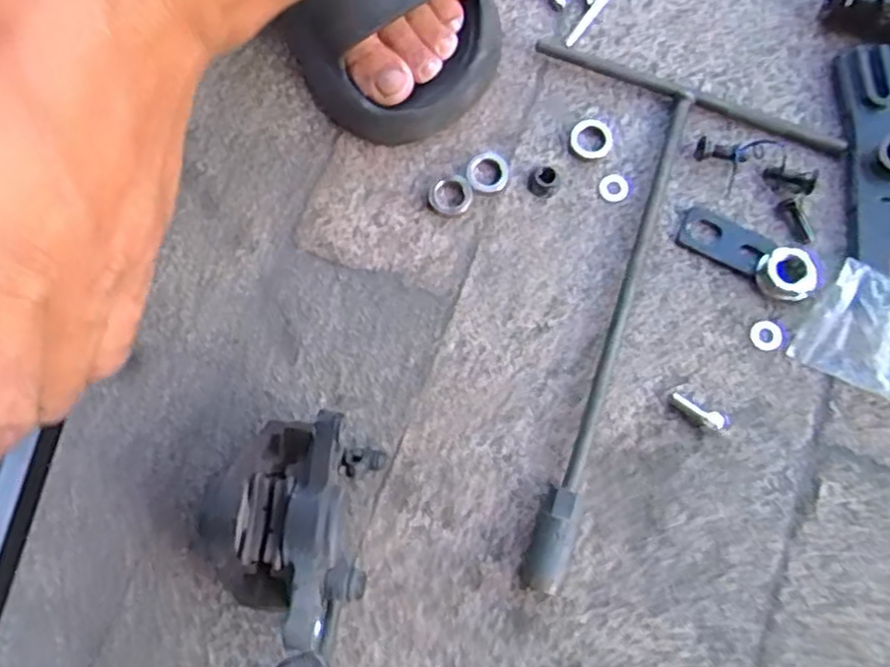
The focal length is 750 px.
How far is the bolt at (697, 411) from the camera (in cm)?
39.2
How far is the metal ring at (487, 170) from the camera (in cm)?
42.6
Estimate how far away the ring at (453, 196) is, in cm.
42.4
